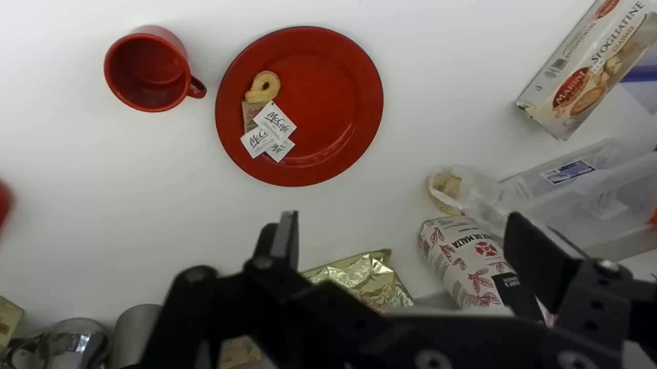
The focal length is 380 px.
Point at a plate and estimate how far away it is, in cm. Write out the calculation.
Position in the image: (329, 97)
Endpoints: (215, 106), (383, 106)
Size in the image = 383 − 215 = 168 px
True size ≈ 24.9 cm
Distance from the camera = focal length × true size ÷ size in the image = 380 × 24.9 ÷ 168 = 56.3 cm
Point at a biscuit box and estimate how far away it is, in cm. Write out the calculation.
Position in the image: (584, 77)
Endpoints: (565, 38), (617, 83)
Size in the image = √((617 − 565)² + (83 − 38)²) = 69 px
True size ≈ 10.3 cm
Distance from the camera = focal length × true size ÷ size in the image = 380 × 10.3 ÷ 69 = 56.7 cm
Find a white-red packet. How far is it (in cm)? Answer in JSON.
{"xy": [462, 261], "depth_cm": 63.8}
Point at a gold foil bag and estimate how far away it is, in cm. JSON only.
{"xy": [362, 280], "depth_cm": 75.0}
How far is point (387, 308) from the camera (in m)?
0.752
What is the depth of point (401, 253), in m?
0.797
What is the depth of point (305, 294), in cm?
9.4
